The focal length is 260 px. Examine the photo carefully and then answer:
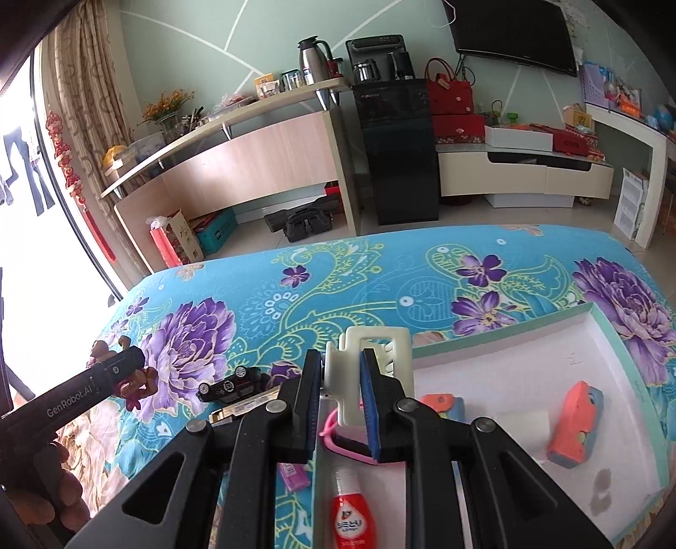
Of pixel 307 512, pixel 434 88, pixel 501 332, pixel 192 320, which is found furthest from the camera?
pixel 434 88

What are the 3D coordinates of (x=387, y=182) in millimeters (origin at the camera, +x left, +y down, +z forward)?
(-239, -509, 1132)

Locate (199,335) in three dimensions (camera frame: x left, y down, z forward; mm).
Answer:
(191, 62, 320)

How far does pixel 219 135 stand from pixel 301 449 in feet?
5.913

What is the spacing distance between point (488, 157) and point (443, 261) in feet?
3.583

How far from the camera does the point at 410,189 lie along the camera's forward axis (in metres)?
1.134

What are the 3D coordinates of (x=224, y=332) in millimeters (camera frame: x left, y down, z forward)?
(147, 55, 314)

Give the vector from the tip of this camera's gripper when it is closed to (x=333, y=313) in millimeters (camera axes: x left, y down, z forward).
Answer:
(4, -11, 165)

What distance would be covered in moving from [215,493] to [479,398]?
0.674ft

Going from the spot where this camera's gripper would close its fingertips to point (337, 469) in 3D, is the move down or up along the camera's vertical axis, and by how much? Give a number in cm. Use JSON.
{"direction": "down", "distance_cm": 9.8}

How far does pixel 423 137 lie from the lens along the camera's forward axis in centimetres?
95.8

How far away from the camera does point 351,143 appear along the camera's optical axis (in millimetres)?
1265

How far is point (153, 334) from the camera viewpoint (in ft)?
1.120

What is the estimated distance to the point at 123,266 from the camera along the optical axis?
1168 mm

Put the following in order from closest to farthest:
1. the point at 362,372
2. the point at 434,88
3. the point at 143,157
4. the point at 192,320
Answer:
the point at 362,372, the point at 192,320, the point at 434,88, the point at 143,157

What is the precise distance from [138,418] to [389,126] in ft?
4.036

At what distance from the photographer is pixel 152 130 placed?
117.2 centimetres

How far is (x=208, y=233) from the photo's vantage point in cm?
142.9

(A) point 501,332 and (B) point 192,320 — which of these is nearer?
(A) point 501,332

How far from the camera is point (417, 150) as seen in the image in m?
1.006

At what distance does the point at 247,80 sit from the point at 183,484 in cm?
173.1

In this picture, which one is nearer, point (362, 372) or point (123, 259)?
point (362, 372)

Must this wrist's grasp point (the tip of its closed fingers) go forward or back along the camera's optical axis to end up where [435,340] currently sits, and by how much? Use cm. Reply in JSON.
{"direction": "forward", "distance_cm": 10.9}

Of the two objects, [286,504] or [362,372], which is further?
[286,504]

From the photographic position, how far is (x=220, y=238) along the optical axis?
1.542 meters

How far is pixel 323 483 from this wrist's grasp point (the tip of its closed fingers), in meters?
0.103

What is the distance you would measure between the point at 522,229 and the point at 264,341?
1.313 feet
